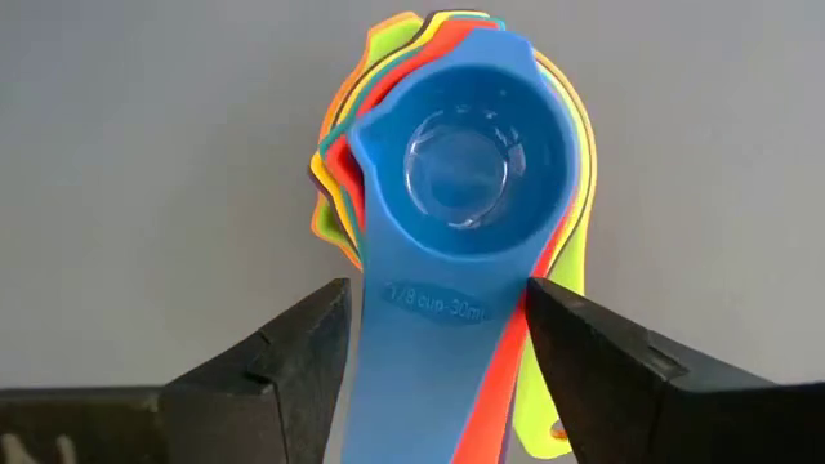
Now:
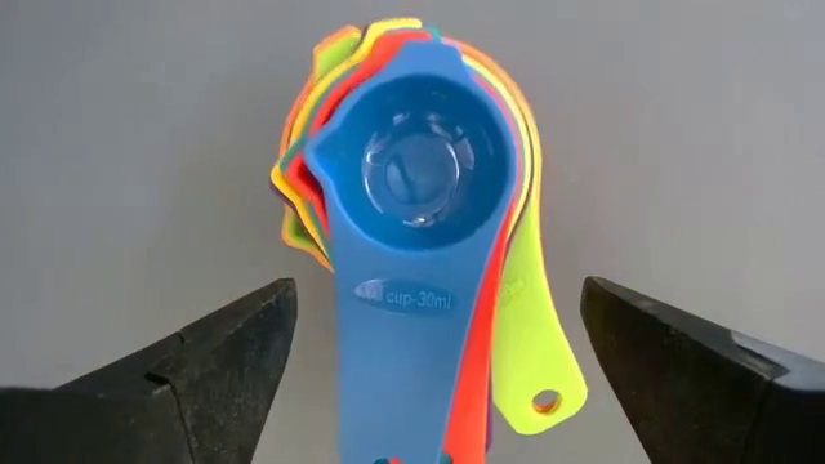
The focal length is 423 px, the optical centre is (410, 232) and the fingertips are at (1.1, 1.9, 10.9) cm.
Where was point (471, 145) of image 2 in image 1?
[524, 150]
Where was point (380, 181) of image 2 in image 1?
[423, 176]
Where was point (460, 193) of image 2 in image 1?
[506, 201]
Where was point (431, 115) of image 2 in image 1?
[487, 111]
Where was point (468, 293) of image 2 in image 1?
[505, 307]
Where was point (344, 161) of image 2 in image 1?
[389, 149]
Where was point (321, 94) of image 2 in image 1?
[375, 76]
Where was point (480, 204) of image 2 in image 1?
[528, 214]
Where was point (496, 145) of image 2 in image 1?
[555, 152]
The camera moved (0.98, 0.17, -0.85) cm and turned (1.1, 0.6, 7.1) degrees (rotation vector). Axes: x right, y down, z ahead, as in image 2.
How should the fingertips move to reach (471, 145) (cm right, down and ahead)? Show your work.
Match in image 1: (524, 150)
Lens distortion: small
With the camera's turn undone = (524, 150) rotated by (-1.1, -0.6, -7.1) degrees = (508, 146)
Disparity in x = 508 - 471 = 37 px
Pixels from centre = 508 - 410 = 98 px
Depth = (focal length * move right - pixels from centre * move ahead) / disparity = (423 * 0.98 - 98 * (-0.85)) / 37 = (414.54 - (-83.3)) / 37 = 497.84 / 37 = 13.5 cm
Right of the camera = (x - centre x) * depth / focal length = (471 - 410) * 13.5 / 423 = 1.9 cm
Down from the camera = (y - centre y) * depth / focal length = (145 - 232) * 13.5 / 423 = -2.8 cm
From the fingertips = (right, down, depth) - fingertips = (1.9, -2.8, 13.5) - (1.1, 1.9, 10.9) = (0.8, -4.7, 2.6) cm
Would the fingertips close on that exact spot? no
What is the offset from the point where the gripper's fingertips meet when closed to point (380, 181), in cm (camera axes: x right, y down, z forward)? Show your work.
Match in image 1: (423, 176)
Lens distortion: small
With the camera's turn undone = (423, 176) rotated by (-1.1, -0.6, -7.1) degrees = (412, 183)
Disparity in x = 412 - 380 = 32 px
Pixels from centre = 412 - 410 = 2 px
Depth = (focal length * move right - pixels from centre * move ahead) / disparity = (423 * 0.98 - 2 * (-0.85)) / 32 = (414.54 - (-1.7)) / 32 = 416.24 / 32 = 13.0 cm
Right of the camera = (x - centre x) * depth / focal length = (380 - 410) * 13.0 / 423 = -0.9 cm
Down from the camera = (y - centre y) * depth / focal length = (181 - 232) * 13.0 / 423 = -1.6 cm
From the fingertips = (right, down, depth) - fingertips = (-0.9, -1.6, 13.0) - (1.1, 1.9, 10.9) = (-2.0, -3.5, 2.1) cm
Would the fingertips close on that exact spot? no
